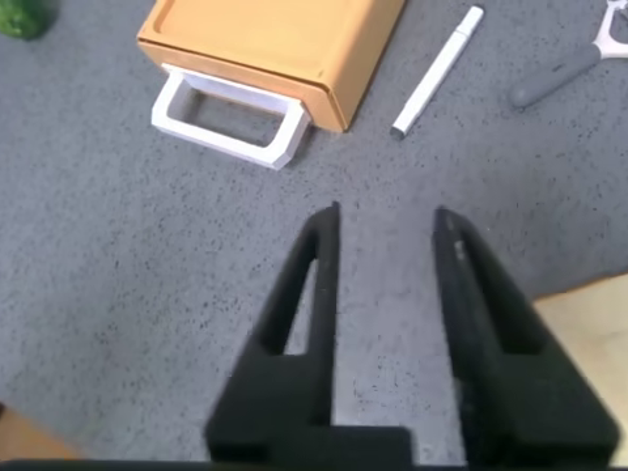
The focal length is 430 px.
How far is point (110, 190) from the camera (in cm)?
43.4
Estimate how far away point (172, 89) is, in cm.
39.9
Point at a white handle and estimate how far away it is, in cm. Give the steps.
Pixel: (183, 83)
Opposite edges: (221, 150), (239, 84)
Apparent size = sqrt((239 - 221)**2 + (150 - 84)**2) = 68 px
Real size ~ 6.1 cm
Depth = focal length * real size / apparent size = 430 * 6.1 / 68 = 38.6 cm
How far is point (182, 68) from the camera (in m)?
0.39
